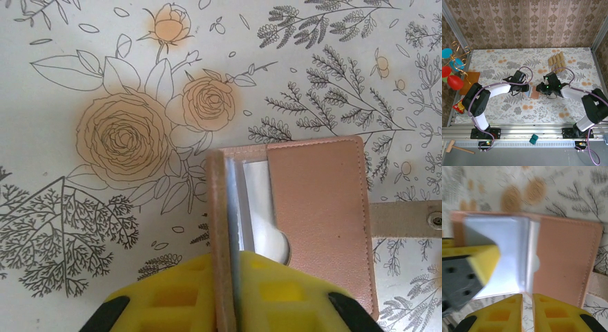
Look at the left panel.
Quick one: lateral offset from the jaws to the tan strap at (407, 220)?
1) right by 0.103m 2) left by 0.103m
1) right by 0.103m
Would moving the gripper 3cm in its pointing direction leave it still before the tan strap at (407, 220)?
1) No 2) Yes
2) Yes
